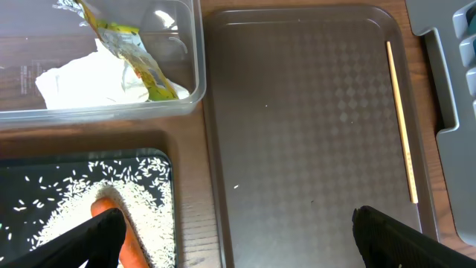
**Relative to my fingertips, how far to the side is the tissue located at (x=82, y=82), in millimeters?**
Left: 194 millimeters

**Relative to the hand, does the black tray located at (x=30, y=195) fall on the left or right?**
Left

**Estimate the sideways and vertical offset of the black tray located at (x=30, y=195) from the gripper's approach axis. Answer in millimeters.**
Left: 244 millimeters / down: 115 millimeters

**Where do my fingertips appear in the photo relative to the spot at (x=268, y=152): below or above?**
Below

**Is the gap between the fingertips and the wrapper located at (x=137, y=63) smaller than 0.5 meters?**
Yes

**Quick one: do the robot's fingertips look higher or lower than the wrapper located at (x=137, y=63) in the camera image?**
Lower

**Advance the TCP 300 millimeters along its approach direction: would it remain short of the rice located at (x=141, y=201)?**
No

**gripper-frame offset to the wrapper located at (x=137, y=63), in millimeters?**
Left: 112 millimeters / up: 25 millimeters / forward: 202 millimeters

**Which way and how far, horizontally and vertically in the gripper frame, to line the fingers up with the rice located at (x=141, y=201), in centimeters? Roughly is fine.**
Left: 12 centimeters / down: 13 centimeters

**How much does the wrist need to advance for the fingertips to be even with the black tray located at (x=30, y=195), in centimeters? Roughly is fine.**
15 centimeters

